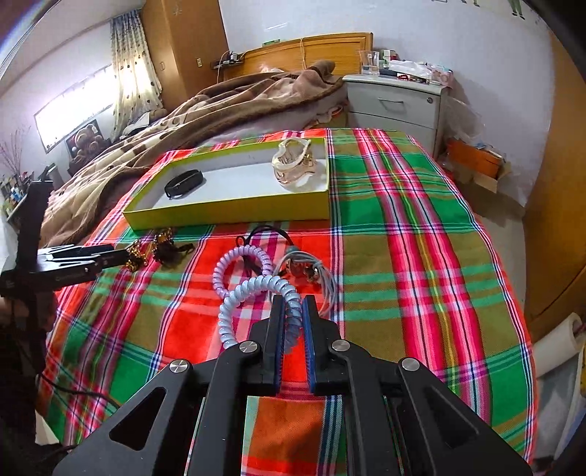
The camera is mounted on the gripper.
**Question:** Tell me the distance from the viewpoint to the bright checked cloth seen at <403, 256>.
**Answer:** roughly 7.0 in

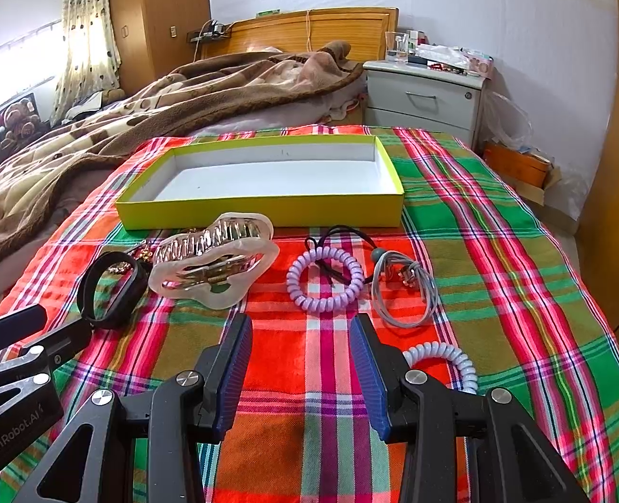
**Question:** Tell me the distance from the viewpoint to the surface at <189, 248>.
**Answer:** roughly 7.0 in

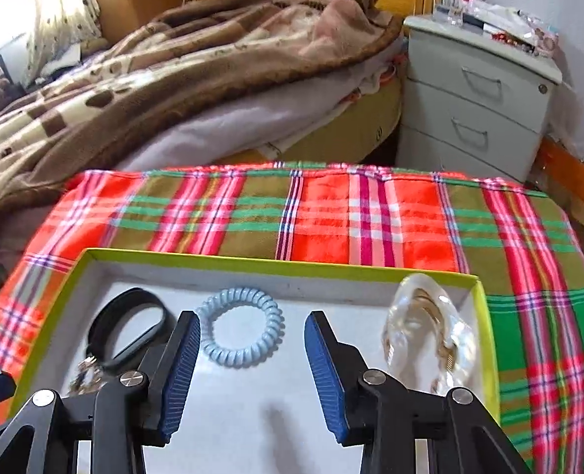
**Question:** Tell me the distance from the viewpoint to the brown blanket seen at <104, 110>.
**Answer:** roughly 15.2 in

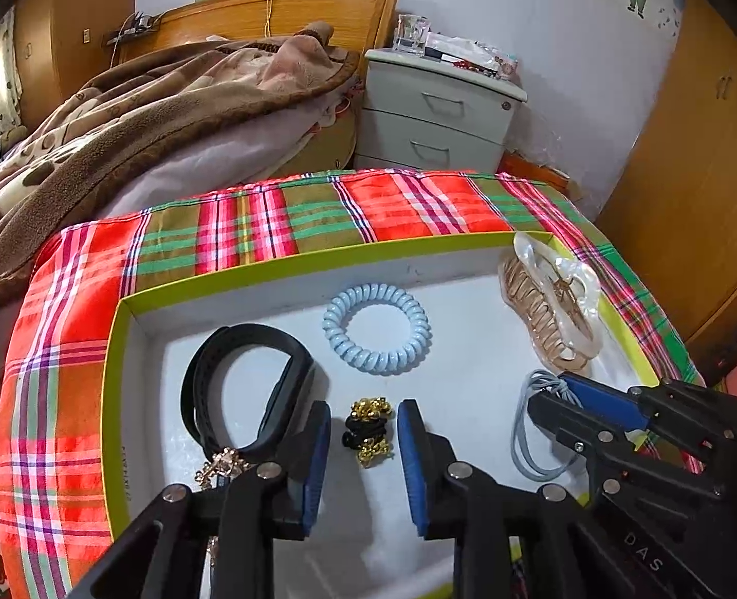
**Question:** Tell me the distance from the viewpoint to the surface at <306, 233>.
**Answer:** roughly 7.9 in

